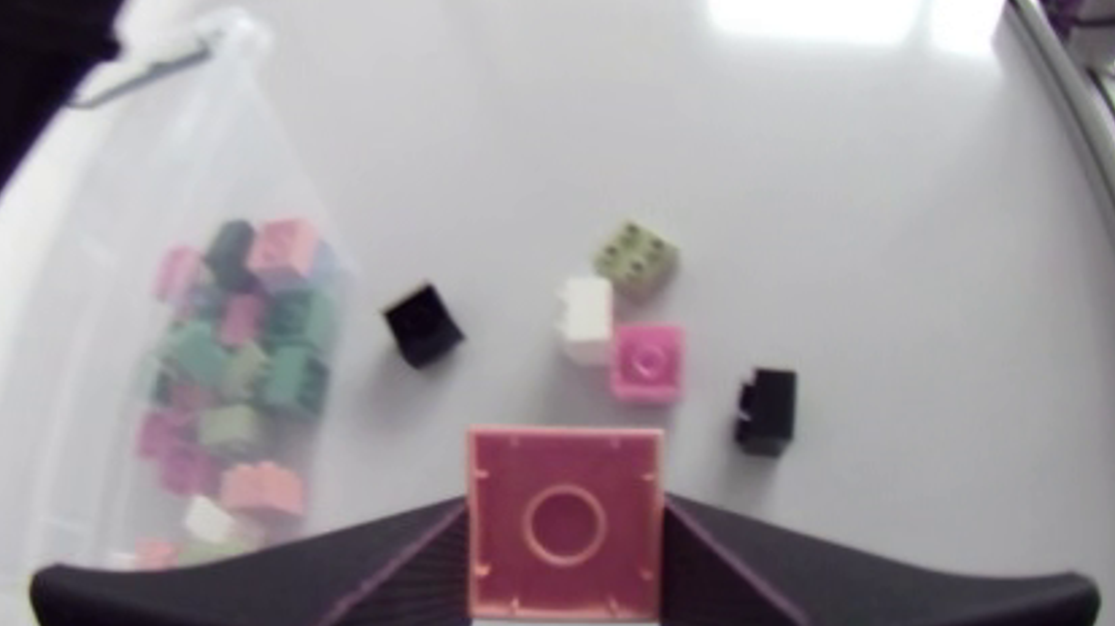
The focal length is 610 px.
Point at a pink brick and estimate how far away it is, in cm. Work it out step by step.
Position in the image: (646, 341)
Opposite edges: (646, 325), (646, 403)
Size in pixels = 403 - 325 = 78 px
Real size: about 3.6 cm
Depth = focal length * real size / size in pixels = 610 * 3.6 / 78 = 28.2 cm
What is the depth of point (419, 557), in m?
0.07
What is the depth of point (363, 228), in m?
0.37
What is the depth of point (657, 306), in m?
0.31
